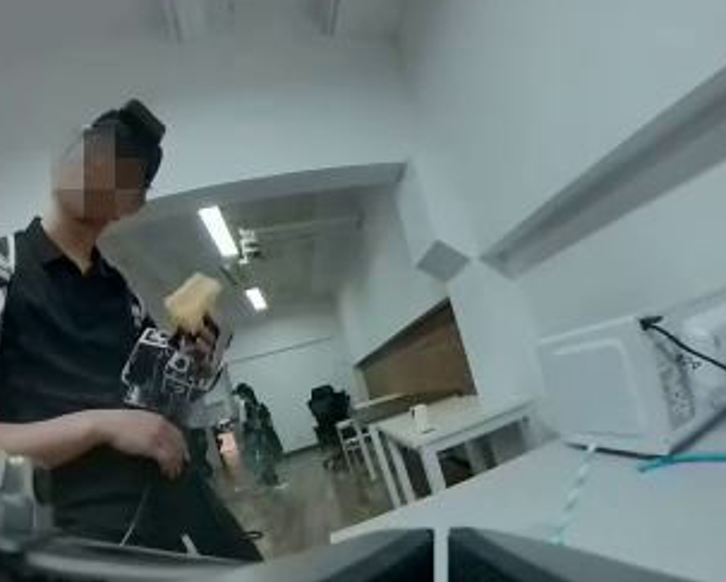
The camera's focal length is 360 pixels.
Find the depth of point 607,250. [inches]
43.7 inches

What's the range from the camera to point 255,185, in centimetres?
186.7 centimetres

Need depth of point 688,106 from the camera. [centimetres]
66.8 centimetres

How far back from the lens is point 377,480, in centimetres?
330.2 centimetres

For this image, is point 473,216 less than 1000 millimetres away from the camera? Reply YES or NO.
NO

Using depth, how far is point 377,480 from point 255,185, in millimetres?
2885 millimetres

